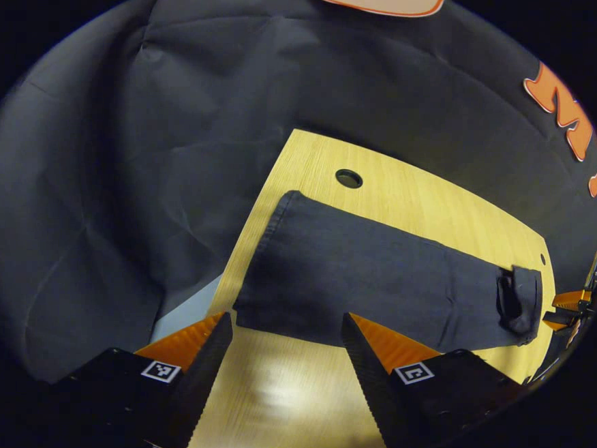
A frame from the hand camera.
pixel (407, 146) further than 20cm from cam yes
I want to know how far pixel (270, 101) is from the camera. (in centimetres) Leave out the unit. 44.9
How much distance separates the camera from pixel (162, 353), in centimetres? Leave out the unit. 7.4
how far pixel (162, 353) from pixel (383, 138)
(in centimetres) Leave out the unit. 55.9
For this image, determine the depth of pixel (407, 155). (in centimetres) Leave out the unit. 47.1
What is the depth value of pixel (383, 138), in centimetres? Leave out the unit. 45.6
